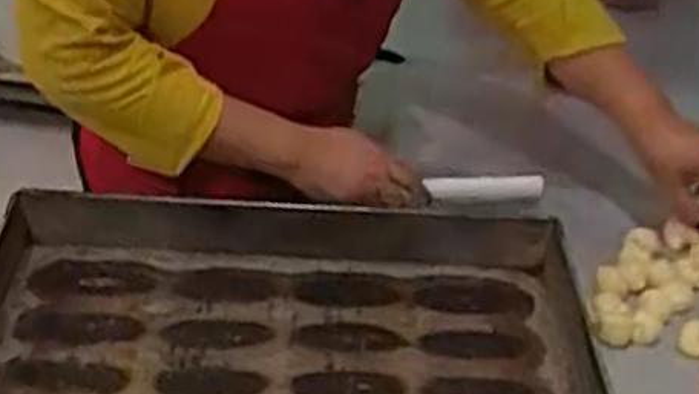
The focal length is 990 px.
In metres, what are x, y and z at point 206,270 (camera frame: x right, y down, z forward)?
(-0.136, 0.070, 0.929)

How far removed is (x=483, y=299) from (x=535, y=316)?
0.173ft

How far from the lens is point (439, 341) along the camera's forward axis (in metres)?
0.855

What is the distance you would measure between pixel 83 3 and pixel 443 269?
0.409 m

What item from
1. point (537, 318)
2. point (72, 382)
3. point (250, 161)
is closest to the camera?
point (72, 382)

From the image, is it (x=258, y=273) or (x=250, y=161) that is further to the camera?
(x=250, y=161)

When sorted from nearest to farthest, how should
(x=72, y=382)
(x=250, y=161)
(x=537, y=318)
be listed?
1. (x=72, y=382)
2. (x=537, y=318)
3. (x=250, y=161)

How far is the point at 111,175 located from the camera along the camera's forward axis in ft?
3.692

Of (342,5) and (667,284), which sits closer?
(667,284)

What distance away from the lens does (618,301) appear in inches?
34.82

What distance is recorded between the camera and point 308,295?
0.922m

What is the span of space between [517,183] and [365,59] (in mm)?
226

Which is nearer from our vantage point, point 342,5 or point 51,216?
point 51,216

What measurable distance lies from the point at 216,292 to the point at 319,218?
11.9cm

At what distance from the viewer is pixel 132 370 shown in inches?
31.69

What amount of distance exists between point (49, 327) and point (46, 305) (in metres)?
0.025

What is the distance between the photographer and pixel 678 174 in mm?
1051

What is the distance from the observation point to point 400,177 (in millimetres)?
975

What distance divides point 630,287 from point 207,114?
42.7 cm

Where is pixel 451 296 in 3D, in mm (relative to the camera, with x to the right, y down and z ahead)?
(96, 95, 937)

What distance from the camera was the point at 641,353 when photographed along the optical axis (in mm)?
867

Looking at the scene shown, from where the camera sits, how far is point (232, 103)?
1.003 m

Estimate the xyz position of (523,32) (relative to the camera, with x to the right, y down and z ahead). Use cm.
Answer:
(18.7, -17.6, 109.4)
